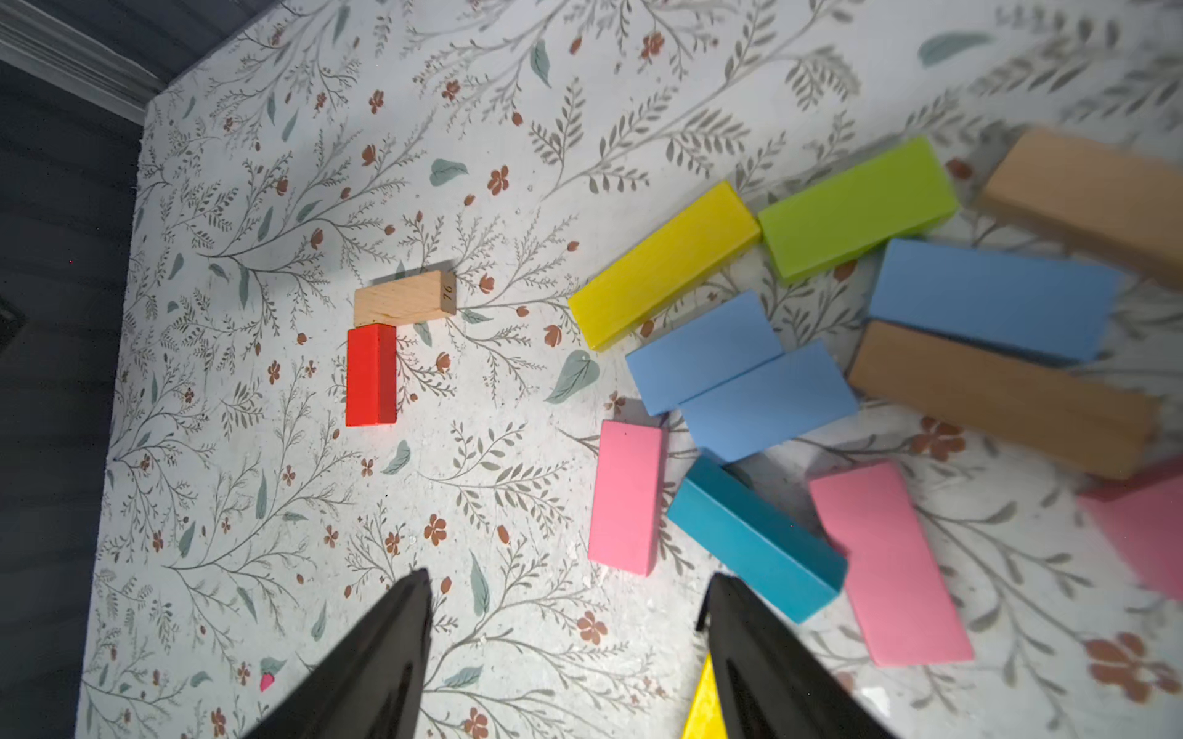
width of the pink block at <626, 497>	0.030 m
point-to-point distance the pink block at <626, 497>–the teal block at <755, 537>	0.055 m
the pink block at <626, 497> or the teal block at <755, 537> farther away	The pink block
